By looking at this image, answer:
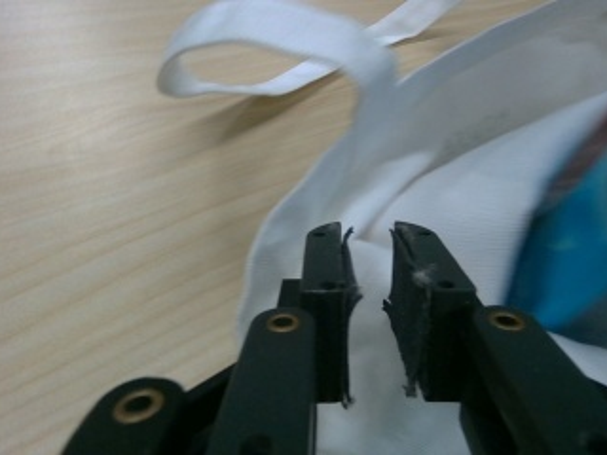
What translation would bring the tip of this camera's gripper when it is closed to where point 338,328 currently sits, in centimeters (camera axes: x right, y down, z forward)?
(-1.2, 1.2, -3.5)

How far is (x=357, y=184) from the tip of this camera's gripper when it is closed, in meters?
0.09

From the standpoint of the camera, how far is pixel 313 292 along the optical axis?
7.8 centimetres

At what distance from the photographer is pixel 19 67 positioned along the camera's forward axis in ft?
0.79

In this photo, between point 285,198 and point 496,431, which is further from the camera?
point 285,198

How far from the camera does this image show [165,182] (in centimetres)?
19.9

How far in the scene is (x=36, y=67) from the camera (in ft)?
0.80

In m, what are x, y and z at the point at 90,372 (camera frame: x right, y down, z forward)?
(-0.071, 0.049, 0.144)

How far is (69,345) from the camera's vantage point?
14.9 cm

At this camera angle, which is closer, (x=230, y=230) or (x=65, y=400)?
(x=65, y=400)

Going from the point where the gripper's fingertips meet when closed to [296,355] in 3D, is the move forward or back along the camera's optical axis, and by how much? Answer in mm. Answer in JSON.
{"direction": "back", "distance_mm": 49}

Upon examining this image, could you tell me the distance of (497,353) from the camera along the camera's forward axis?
0.06 metres

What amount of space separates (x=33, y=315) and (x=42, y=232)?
0.04m

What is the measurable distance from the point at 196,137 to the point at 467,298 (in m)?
0.18

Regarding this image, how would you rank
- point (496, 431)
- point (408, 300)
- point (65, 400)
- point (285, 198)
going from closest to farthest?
point (496, 431)
point (408, 300)
point (65, 400)
point (285, 198)

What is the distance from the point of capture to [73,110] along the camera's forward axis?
0.731 feet

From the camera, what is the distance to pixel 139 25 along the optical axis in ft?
0.92

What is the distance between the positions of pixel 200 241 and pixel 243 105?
98mm

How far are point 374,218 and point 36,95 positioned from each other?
0.620 ft

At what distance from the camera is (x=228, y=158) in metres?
0.21

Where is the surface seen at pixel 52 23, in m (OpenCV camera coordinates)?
(-0.157, -0.128, 0.271)

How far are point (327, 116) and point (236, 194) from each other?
0.08 m

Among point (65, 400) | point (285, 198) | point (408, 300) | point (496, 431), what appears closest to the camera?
point (496, 431)

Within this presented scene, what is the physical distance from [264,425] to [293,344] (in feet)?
0.06

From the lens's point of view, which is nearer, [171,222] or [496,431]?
[496,431]

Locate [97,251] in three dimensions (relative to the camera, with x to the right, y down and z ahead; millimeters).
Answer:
(-83, 10, 173)

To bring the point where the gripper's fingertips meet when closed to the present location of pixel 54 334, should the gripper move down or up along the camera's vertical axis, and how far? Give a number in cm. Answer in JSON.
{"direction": "down", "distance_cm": 3.0}
